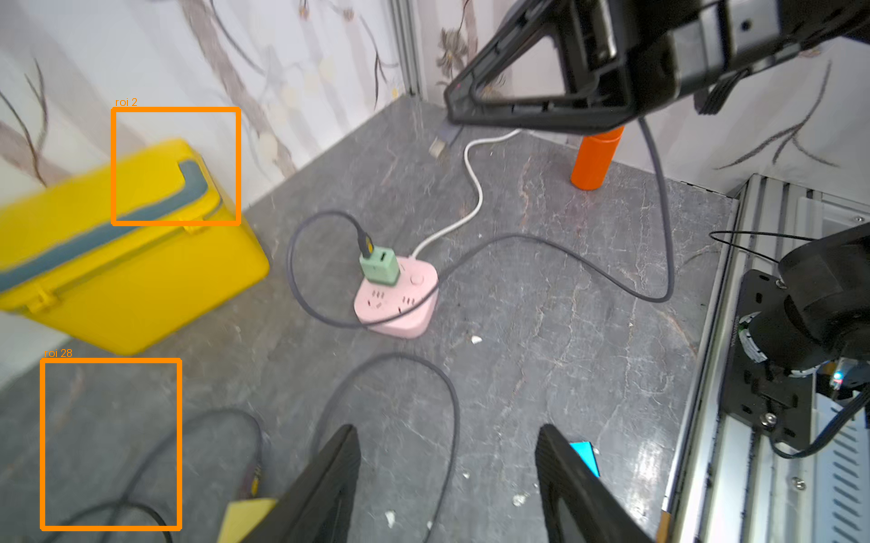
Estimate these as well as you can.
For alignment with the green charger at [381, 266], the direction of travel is left.
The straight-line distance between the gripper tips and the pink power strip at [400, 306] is 28.9cm.
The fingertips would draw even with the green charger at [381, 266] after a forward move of 26.9cm.
